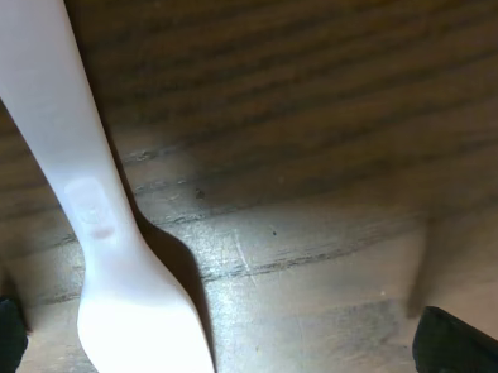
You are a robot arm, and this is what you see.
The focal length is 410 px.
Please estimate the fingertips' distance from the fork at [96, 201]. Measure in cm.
4.2 cm
